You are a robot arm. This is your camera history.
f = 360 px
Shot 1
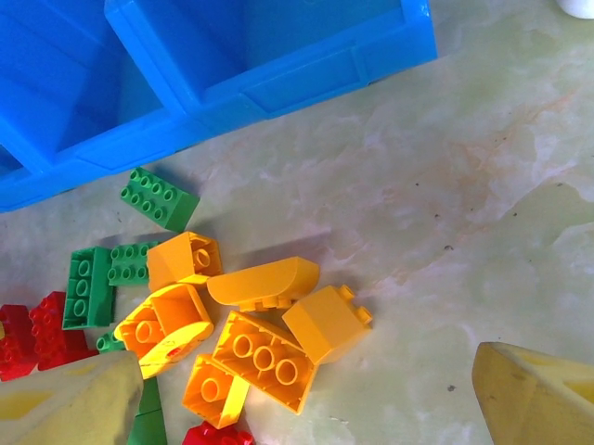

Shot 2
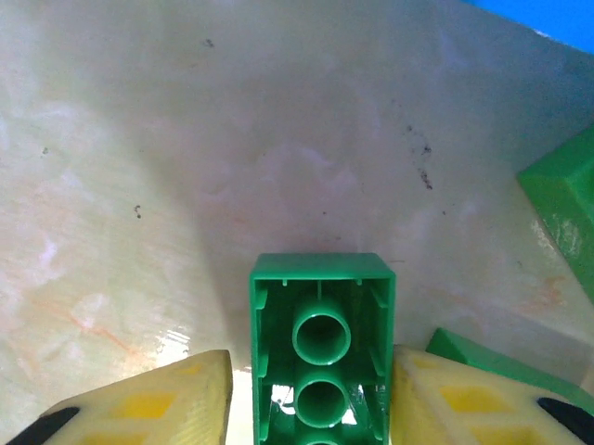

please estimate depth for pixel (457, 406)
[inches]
Roughly 2.8 inches

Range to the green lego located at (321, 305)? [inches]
Roughly 3.2 inches

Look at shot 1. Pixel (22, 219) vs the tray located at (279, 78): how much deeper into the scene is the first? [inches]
Roughly 7.2 inches

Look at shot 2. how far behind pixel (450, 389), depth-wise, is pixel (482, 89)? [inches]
Roughly 0.9 inches

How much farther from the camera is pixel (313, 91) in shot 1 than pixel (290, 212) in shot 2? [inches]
4.9 inches

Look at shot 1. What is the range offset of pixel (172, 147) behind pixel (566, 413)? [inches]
Roughly 8.4 inches

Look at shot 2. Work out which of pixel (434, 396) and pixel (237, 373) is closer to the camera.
Pixel (434, 396)

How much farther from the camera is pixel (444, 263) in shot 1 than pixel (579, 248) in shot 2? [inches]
4.1 inches

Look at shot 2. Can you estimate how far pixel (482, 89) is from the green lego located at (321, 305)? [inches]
Roughly 2.7 inches

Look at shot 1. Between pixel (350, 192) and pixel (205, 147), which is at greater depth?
Pixel (205, 147)

